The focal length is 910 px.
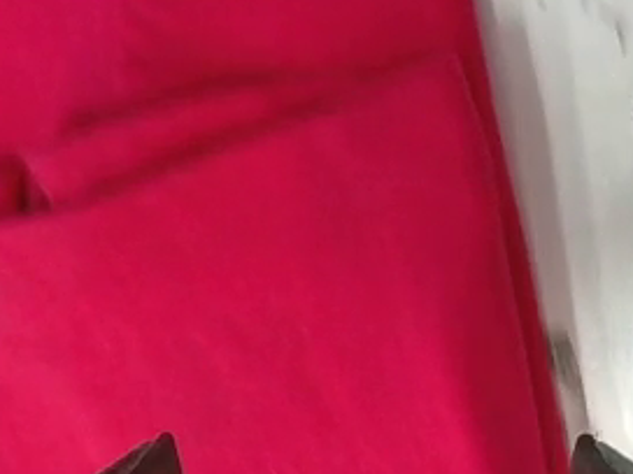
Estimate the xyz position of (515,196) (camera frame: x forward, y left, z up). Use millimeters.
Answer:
(169, -37, 7)

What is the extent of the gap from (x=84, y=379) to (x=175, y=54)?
0.099 m

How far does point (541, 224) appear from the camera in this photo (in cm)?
16.7

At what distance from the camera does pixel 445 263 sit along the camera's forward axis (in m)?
0.174

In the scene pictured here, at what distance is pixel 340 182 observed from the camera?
0.184 m

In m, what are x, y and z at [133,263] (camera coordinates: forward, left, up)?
(0.227, 0.044, -0.007)

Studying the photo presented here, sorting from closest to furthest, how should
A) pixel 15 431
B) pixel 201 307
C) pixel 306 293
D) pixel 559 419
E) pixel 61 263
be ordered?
pixel 559 419
pixel 306 293
pixel 201 307
pixel 61 263
pixel 15 431

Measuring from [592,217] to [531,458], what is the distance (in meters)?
0.051

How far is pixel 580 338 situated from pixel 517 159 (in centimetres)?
3.6

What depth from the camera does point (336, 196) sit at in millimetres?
186

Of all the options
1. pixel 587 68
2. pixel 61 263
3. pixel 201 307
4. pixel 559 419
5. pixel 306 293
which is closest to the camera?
pixel 587 68

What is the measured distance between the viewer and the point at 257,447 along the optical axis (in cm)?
22.3

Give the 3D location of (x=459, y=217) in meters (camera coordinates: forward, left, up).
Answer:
(0.170, -0.027, 0.004)

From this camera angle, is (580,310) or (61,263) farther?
(61,263)

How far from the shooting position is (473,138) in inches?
6.49

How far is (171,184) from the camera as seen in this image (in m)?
0.211

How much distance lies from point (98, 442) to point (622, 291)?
16.4 cm

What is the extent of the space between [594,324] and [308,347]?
6.6cm

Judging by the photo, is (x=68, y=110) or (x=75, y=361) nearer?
(x=68, y=110)

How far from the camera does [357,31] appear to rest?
176mm

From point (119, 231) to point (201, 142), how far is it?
0.114 ft

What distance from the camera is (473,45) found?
0.165 meters

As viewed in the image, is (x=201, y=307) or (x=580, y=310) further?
(x=201, y=307)
